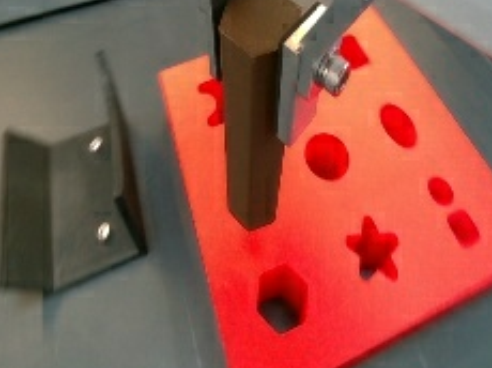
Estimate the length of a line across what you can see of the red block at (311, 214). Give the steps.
Real span ≈ 22.7 cm
Edge pixels: (202, 246), (486, 165)
Span in the image = √((486 - 202)² + (246 - 165)²) = 295 px
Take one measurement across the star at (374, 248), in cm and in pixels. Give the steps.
Real span ≈ 3.3 cm
Edge pixels: (349, 248), (396, 248)
Span in the image = 396 - 349 = 47 px
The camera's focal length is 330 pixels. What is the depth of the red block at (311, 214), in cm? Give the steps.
Distance = focal length · real span / span in the image = 330 · 22.7 / 295 = 25.4 cm
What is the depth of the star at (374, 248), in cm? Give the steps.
Distance = focal length · real span / span in the image = 330 · 3.3 / 47 = 23.2 cm
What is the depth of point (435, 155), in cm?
26.8
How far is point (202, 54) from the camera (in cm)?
39.4
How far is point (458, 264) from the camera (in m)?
0.228
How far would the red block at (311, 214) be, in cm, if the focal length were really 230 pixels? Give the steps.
Distance = focal length · real span / span in the image = 230 · 22.7 / 295 = 17.7 cm
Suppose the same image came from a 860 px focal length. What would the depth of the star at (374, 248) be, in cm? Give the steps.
Distance = focal length · real span / span in the image = 860 · 3.3 / 47 = 60.4 cm
